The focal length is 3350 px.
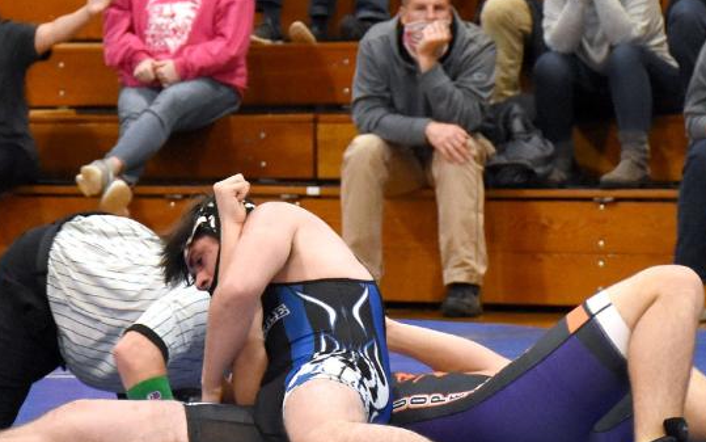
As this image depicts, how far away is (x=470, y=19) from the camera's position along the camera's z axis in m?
17.2

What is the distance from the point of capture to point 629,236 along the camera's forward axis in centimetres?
1486

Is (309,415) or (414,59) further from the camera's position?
(414,59)

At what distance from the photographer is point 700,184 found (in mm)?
13943

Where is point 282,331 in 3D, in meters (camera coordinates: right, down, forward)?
(-0.16, 0.24, 7.34)

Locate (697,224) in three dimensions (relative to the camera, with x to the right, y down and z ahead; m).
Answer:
(1.43, 0.02, 13.85)

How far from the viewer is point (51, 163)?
17253 mm

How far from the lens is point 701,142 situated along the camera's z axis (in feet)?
46.3

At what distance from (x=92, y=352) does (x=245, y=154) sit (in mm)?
8004

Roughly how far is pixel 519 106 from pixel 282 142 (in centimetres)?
152

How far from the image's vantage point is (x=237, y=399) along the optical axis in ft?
24.5

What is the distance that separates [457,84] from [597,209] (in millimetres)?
841

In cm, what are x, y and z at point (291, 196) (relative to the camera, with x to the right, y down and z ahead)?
(-29, -12, 1586)

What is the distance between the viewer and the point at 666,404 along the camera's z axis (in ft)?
22.5

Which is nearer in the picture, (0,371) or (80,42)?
(0,371)

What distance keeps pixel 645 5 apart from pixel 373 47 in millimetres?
1253

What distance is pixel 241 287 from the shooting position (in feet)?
23.4

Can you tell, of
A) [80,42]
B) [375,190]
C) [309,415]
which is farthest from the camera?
[80,42]

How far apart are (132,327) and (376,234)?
682 centimetres

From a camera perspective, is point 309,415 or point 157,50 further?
point 157,50

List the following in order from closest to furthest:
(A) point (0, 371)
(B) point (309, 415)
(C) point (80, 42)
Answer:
1. (B) point (309, 415)
2. (A) point (0, 371)
3. (C) point (80, 42)

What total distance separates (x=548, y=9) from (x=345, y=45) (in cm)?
145

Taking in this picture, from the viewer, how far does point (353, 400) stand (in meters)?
6.96
